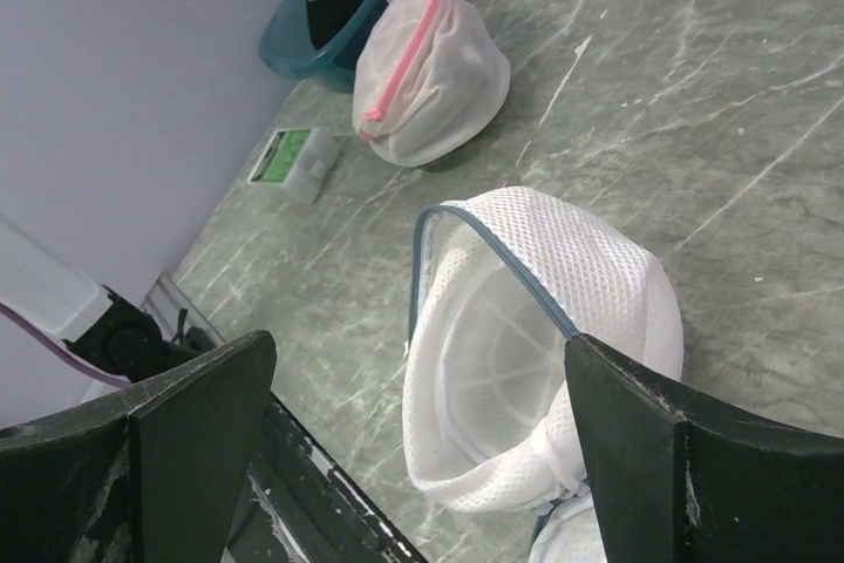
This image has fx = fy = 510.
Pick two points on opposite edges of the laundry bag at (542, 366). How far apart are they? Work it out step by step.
True size ≈ 16.7 cm
Endpoints: (532, 508), (556, 199)
Size in the image = √((556 - 532)² + (508 - 199)²) = 310 px
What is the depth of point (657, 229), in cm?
33.7
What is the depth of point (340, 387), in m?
0.45
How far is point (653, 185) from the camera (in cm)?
35.2
